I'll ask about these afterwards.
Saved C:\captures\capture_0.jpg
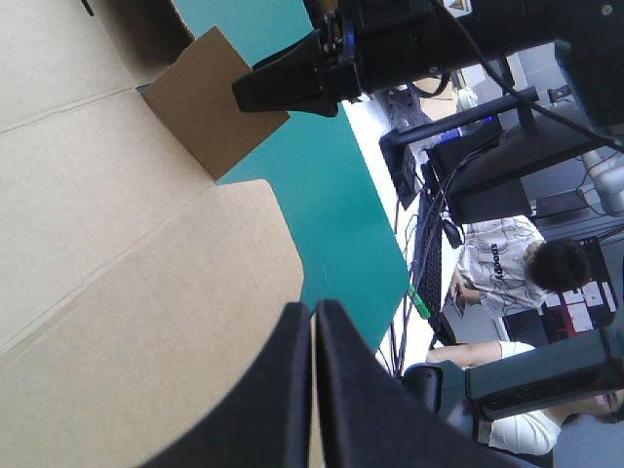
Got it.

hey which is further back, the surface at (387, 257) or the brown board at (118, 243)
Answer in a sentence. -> The surface at (387, 257) is further away.
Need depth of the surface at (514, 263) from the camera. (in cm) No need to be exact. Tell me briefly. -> Roughly 210cm.
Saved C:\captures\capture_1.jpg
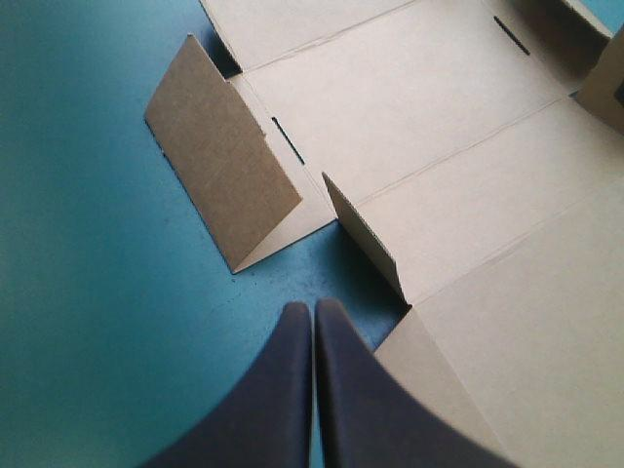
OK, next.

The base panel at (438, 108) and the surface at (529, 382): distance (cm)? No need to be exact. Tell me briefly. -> Best guess: 26cm.
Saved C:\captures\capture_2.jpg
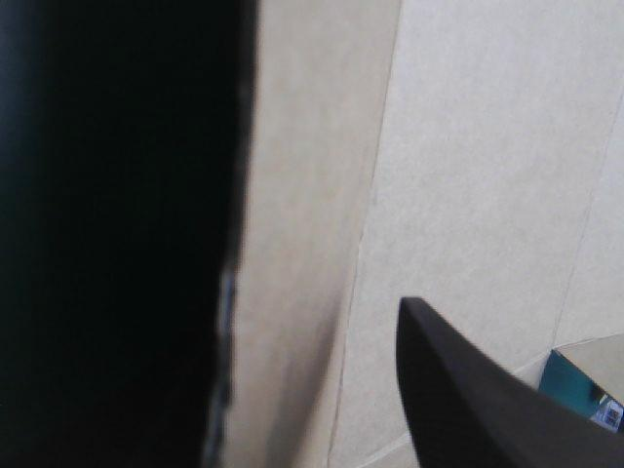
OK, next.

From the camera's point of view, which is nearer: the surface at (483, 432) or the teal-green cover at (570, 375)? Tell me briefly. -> Closer: the surface at (483, 432)
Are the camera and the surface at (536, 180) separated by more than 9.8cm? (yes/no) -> yes
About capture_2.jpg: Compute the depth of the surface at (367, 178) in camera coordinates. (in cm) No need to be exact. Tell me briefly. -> About 15cm from the camera.
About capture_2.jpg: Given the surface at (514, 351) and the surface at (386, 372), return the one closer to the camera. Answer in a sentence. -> The nearer one is the surface at (386, 372).
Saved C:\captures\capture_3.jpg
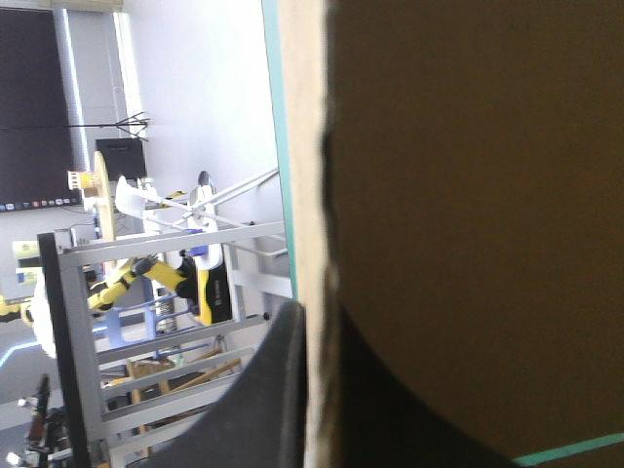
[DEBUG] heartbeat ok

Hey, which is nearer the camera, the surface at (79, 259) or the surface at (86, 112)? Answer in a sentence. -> It's the surface at (79, 259).
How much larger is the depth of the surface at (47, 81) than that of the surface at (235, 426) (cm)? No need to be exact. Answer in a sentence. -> It's 399cm deeper.
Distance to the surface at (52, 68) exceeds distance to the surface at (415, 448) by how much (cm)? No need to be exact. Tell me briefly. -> About 403cm further away.
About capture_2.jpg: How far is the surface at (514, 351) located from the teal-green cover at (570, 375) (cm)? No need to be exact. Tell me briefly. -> About 5cm, straight-line.
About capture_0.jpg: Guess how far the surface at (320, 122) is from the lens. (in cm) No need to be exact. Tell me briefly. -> 70cm from the camera.
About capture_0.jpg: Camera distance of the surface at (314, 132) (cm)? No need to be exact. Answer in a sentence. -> That's 68cm.
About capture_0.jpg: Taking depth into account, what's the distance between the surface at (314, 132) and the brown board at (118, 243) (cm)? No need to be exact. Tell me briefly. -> Around 39cm.
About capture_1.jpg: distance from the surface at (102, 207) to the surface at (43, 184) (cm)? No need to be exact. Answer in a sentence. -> It comes to 6cm.
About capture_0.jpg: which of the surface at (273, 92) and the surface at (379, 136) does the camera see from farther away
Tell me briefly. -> The surface at (379, 136), I'd say.
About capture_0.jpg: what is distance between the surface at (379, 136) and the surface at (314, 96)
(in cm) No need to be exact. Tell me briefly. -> Straight line: 111cm.
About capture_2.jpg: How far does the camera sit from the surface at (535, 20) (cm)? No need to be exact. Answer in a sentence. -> I'd estimate 18cm.
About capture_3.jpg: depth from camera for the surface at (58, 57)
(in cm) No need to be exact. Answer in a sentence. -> It's roughly 413cm from the lens.
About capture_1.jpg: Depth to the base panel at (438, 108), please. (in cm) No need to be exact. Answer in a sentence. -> The camera is 48cm from the base panel at (438, 108).
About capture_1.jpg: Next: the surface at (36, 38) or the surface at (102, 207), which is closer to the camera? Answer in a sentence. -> It's the surface at (102, 207).
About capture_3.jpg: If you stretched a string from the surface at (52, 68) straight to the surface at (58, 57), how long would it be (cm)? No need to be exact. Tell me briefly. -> About 12cm apart.
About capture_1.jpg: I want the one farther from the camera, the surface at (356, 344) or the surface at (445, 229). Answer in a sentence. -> That's the surface at (445, 229).
